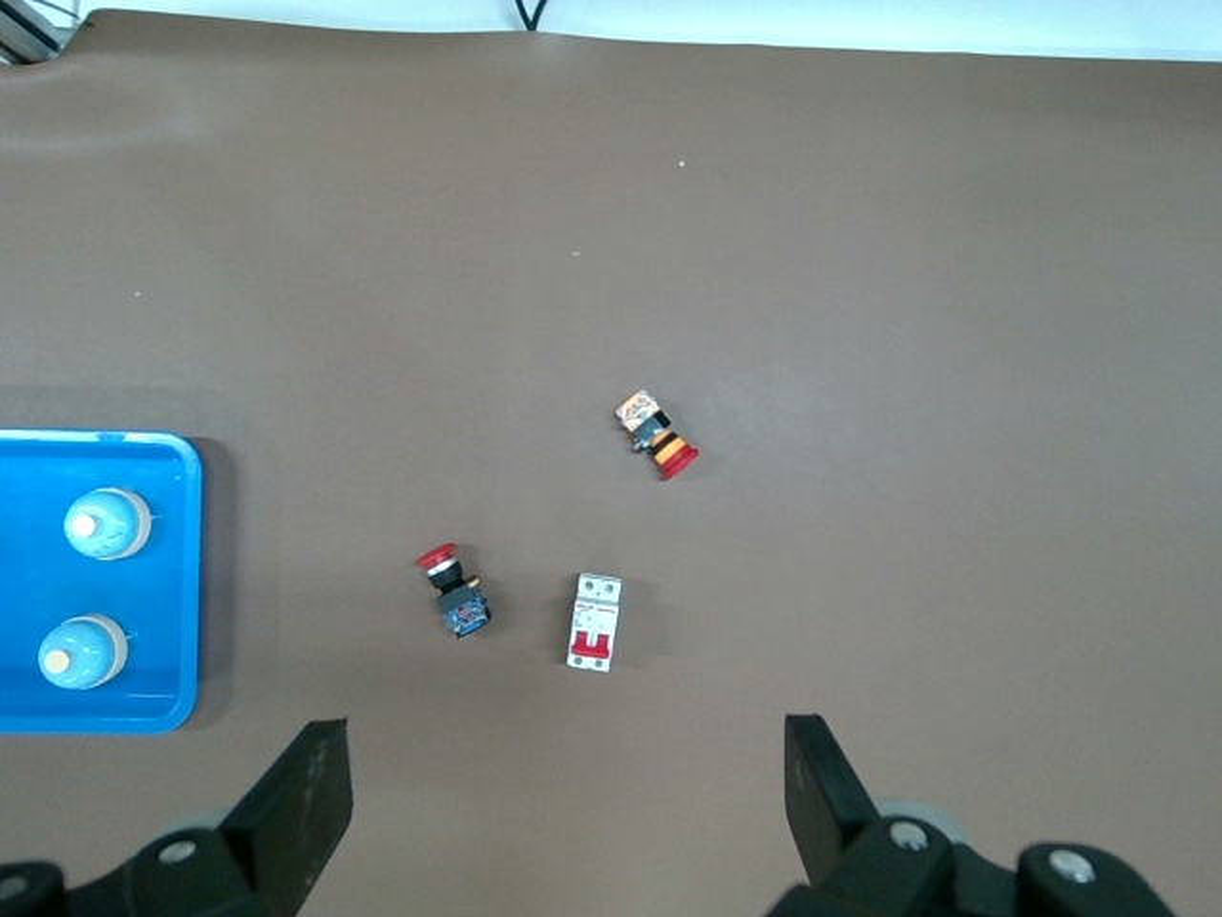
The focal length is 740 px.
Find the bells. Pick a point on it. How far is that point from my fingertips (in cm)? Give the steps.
Where the fingertips would meet: at (566, 730), depth ≈ 16.4 cm
Bells: at (107, 522), depth ≈ 62.9 cm
Forward = object depth - fingertip depth = 62.9 - 16.4 = 46.5 cm
Right of the fingertips ≈ -42.6 cm
Down from the fingertips ≈ -0.7 cm
Straight-line distance = √(forward² + right² + down²) = √(46.5² + (-42.6)² + (-0.7)²) = 63.1 cm
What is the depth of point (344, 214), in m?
0.672
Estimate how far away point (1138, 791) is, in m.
0.661
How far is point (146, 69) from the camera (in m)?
0.675
